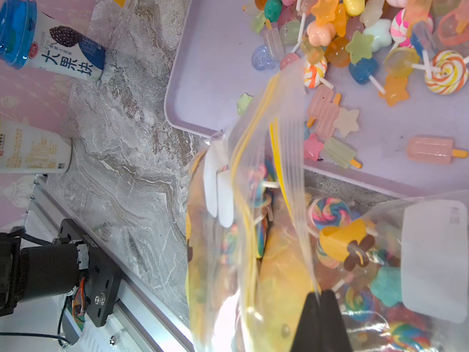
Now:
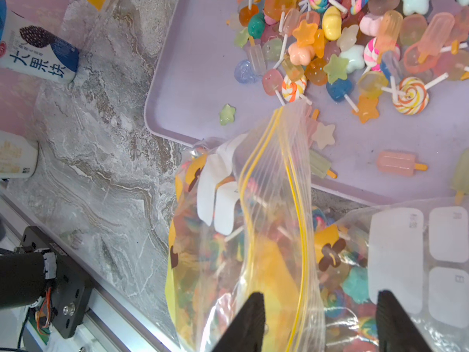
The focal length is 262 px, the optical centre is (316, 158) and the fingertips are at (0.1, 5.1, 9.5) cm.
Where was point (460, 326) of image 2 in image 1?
out of view
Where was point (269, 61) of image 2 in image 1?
[287, 45]
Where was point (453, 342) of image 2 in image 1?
out of view
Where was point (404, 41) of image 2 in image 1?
[438, 10]
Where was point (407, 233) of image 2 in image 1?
[448, 229]
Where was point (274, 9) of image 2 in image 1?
out of view
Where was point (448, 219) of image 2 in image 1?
out of view
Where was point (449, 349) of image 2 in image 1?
out of view
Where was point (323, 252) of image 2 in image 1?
[348, 250]
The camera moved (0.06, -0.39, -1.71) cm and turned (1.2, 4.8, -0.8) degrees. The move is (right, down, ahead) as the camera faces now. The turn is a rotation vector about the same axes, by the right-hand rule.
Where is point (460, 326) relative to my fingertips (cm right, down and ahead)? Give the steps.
Same point in image 1: out of view, so can't triangulate
Depth by eye ≈ 13.3 cm
Right of the camera ≈ 7.3 cm
Down from the camera ≈ 8.0 cm
From the fingertips = (right, down, depth) - fingertips = (7.3, 8.0, 13.3) - (0.1, 5.1, 9.5) = (7.2, 2.9, 3.8) cm
Would closing now pinch that exact spot? no
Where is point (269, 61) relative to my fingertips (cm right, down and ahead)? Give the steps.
Same point in image 1: (287, 45)
Lens distortion: small
With the camera's turn undone = (287, 45) rotated by (-1.2, -4.8, 0.8) degrees = (266, 50)
Parallax in y = 50 - 61 = -11 px
Pixels from centre = 50 - 158 = -108 px
Depth = (focal length * move down - pixels from centre * move ahead) / parallax = (262 * (-0.39) - (-108) * (-1.71)) / (-11) = (-102.18 - 184.68) / (-11) = -286.86 / (-11) = 26.1 cm
Right of the camera ≈ -4.6 cm
Down from the camera ≈ -9.0 cm
From the fingertips = (right, down, depth) - fingertips = (-4.6, -9.0, 26.1) - (0.1, 5.1, 9.5) = (-4.7, -14.1, 16.6) cm
Would closing now pinch that exact spot? no
